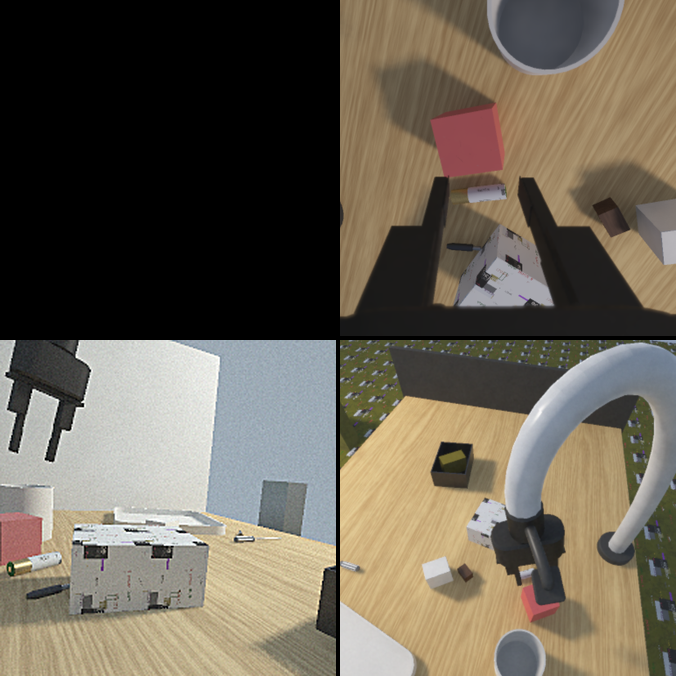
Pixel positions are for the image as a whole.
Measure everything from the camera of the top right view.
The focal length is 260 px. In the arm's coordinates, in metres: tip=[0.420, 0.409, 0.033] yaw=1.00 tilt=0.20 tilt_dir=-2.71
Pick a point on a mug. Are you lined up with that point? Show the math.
Mug: pixel (553, 15)
Spot straight below the gripper: (493, 149)
Gap right in the picture ≈ 0.048 m
Gap up in the picture ≈ 0.121 m
Picture right, in the arm's axes = (cos(yaw), sin(yaw)) = (cos(1.00), sin(1.00)) = (0.540, 0.841)
Picture up, in the arm's axes = (-sin(yaw), cos(yaw)) = (-0.841, 0.540)
Move = gap right × picture right + gap up × picture up = 0.048 × (0.540, 0.841) + 0.121 × (-0.841, 0.540) = (-0.076, 0.106) m
Target = tip + move = (0.420, 0.409) + (-0.076, 0.106) = (0.344, 0.515) m
Distance to move = √((-0.076)² + 0.106²) = 0.130 m
Lined up (within 0.02 m)? 0.130 ≥ 0.02, so no
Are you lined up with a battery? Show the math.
Battery: pixel (479, 194)
Spot straight below the gripper: (493, 149)
Gap right in the picture ≈ -0.016 m
Gap up in the picture ≈ -0.065 m
Picture right, in the arm's axes = (cos(yaw), sin(yaw)) = (cos(1.00), sin(1.00)) = (0.540, 0.841)
Picture up, in the arm's axes = (-sin(yaw), cos(yaw)) = (-0.841, 0.540)
Move = gap right × picture right + gap up × picture up = -0.016 × (0.540, 0.841) + (-0.065) × (-0.841, 0.540) = (0.046, -0.049) m
Target = tip + move = (0.420, 0.409) + (0.046, -0.049) = (0.466, 0.360) m
Distance to move = √(0.046² + (-0.049)²) = 0.067 m
Lined up (within 0.02 m)? 0.067 ≥ 0.02, so no
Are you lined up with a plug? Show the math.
Plug: pixel (463, 247)
Spot straight below the gripper: (493, 149)
Gap right in the picture ≈ -0.037 m
Gap up in the picture ≈ -0.147 m
Picture right, in the arm's axes = (cos(yaw), sin(yaw)) = (cos(1.00), sin(1.00)) = (0.540, 0.841)
Picture up, in the arm's axes = (-sin(yaw), cos(yaw)) = (-0.841, 0.540)
Move = gap right × picture right + gap up × picture up = -0.037 × (0.540, 0.841) + (-0.147) × (-0.841, 0.540) = (0.104, -0.110) m
Target = tip + move = (0.420, 0.409) + (0.104, -0.110) = (0.524, 0.299) m
Distance to move = √(0.104² + (-0.110)²) = 0.151 m
Lined up (within 0.02 m)? 0.151 ≥ 0.02, so no
